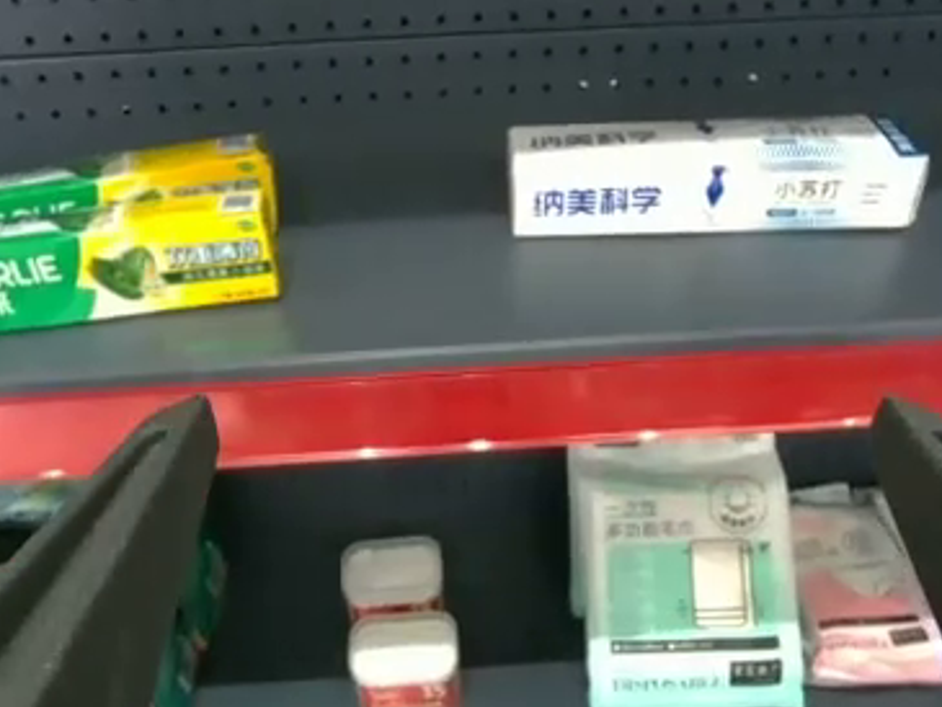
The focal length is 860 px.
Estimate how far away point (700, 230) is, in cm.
46.0
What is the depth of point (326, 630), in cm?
76.5
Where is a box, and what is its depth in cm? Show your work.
Location: (672, 176)
Edges: (513, 181), (925, 171)
Apparent size = √((925 − 513)² + (181 − 171)²) = 412 px
Actual size ≈ 21.3 cm
Distance = focal length × actual size / apparent size = 860 × 21.3 / 412 = 44.5 cm
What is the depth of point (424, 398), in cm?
38.3
